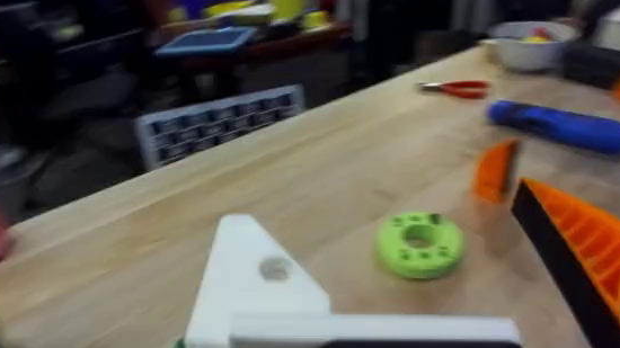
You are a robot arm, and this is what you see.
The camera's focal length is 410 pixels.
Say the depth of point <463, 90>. approx. 754 mm
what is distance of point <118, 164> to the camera approx. 2499 mm
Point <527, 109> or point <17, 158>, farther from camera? point <17, 158>
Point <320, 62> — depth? approx. 3625 mm
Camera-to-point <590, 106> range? approx. 674 mm
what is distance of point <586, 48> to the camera approx. 736 mm
